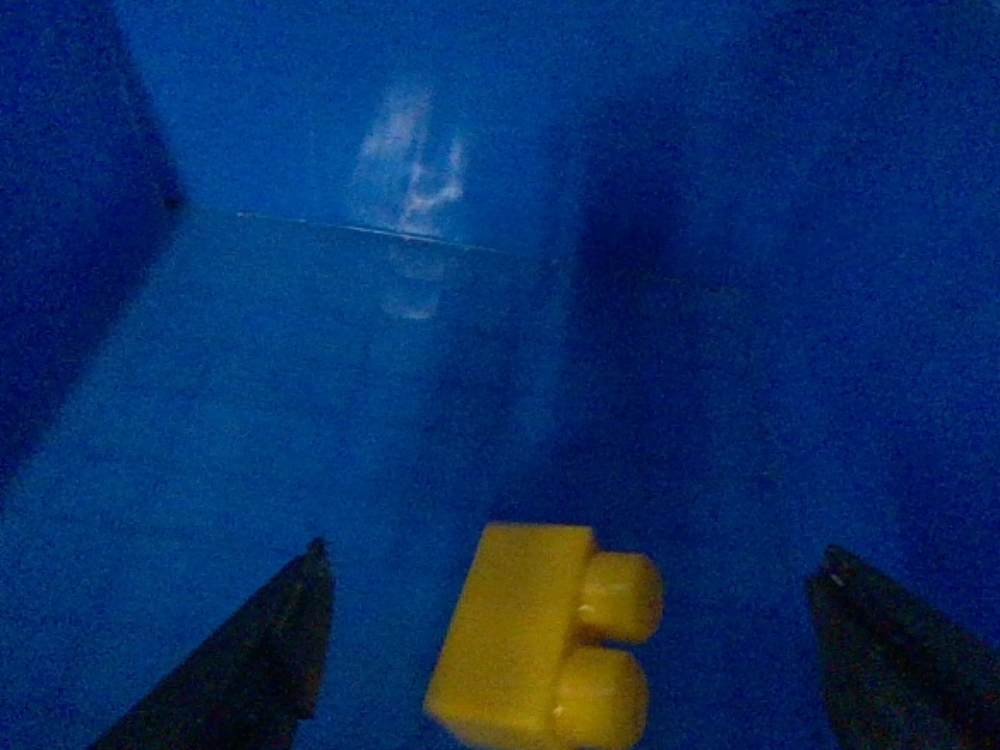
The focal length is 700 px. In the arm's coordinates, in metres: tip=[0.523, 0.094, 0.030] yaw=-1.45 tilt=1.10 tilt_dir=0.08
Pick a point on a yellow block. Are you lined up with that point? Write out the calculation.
Yellow block: at (541, 642)
Going straight down, the gripper lands at: (518, 706)
Offset right in the picture ≈ 0.007 m
Offset up in the picture ≈ 0.015 m
Picture right, in the arm's axes = (cos(yaw), sin(yaw)) = (cos(-1.45), sin(-1.45)) = (0.121, -0.993)
Picture up, in the arm's axes = (-sin(yaw), cos(yaw)) = (0.993, 0.121)
Move = offset right × picture right + offset up × picture up = 0.007 × (0.121, -0.993) + 0.015 × (0.993, 0.121) = (0.016, -0.005) m
New position = tip + move = (0.523, 0.094) + (0.016, -0.005) = (0.539, 0.089) m
Length of the move = √(0.016² + (-0.005)²) = 0.017 m
Lined up (within 0.02 m)? 0.017 < 0.02, so yes
